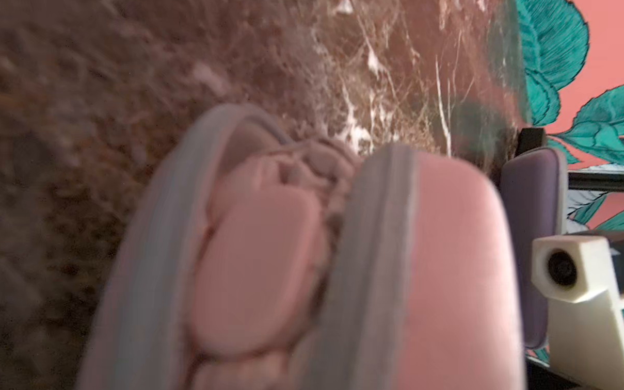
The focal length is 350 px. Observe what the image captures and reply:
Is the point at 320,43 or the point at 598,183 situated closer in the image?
the point at 320,43

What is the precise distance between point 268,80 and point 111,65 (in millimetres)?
37

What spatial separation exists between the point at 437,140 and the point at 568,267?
9.6cm

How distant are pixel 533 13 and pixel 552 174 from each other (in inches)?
8.83

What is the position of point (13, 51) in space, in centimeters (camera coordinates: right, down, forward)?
(-4.3, -1.9, 5.7)

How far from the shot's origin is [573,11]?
38.4 cm

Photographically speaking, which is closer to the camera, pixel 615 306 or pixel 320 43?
pixel 320 43

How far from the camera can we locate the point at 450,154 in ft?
0.711

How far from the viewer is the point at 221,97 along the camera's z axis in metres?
0.085

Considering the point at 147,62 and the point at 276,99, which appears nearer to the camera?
the point at 147,62

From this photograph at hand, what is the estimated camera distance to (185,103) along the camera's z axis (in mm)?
78

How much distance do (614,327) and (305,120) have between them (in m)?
0.183

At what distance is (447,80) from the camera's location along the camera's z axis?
8.07 inches

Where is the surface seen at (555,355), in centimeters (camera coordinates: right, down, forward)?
(14.5, 8.9, 18.5)

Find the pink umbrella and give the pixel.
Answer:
(256, 271)

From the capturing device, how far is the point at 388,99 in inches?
5.80

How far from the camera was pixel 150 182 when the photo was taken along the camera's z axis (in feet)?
0.236

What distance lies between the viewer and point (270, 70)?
9.6cm
